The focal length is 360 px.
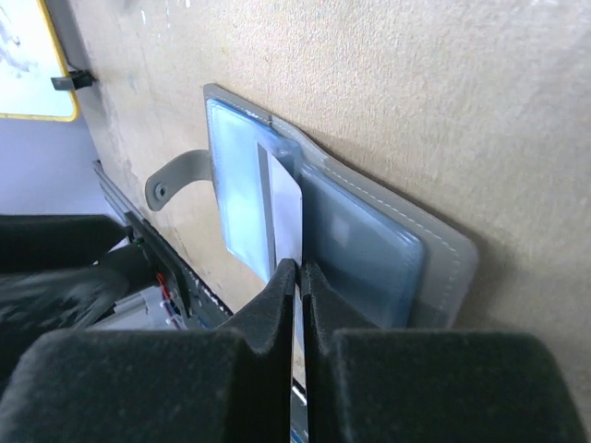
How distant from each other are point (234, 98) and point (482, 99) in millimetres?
120

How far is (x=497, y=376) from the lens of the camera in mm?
32

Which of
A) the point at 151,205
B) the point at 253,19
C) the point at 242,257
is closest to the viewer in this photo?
the point at 253,19

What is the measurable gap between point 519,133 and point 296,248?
0.089m

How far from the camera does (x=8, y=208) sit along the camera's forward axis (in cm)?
59.5

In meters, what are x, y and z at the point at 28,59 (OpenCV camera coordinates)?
(-0.301, -0.184, 0.394)

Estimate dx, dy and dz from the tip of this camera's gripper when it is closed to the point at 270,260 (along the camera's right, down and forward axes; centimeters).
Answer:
(-1.5, 0.2, 3.9)

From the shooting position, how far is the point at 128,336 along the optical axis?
0.034 m

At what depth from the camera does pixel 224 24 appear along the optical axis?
0.158 meters

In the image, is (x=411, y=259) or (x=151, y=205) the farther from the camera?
(x=151, y=205)

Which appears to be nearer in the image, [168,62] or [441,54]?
[441,54]

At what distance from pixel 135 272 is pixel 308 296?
1.300ft

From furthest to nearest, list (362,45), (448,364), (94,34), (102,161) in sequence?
(102,161)
(94,34)
(362,45)
(448,364)

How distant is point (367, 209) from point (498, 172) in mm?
41

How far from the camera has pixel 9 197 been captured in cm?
59.1

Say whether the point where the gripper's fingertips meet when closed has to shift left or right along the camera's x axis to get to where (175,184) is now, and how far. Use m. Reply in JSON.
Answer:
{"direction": "left", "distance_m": 0.070}

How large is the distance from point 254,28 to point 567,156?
119 millimetres

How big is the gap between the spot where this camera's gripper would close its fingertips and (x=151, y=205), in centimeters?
9.7

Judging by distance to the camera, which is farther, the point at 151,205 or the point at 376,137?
the point at 151,205

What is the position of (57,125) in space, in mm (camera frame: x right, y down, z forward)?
(-405, -167, 595)

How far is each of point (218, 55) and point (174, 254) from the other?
0.284 m

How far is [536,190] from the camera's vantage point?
82 mm

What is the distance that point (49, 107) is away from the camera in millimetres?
420

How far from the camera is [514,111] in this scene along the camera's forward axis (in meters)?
0.079

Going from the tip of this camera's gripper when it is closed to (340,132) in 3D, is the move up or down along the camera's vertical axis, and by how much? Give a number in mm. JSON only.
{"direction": "up", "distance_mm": 48}

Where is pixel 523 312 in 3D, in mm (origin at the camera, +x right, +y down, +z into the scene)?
(59, 23, 95)

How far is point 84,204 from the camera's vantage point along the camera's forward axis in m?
0.673
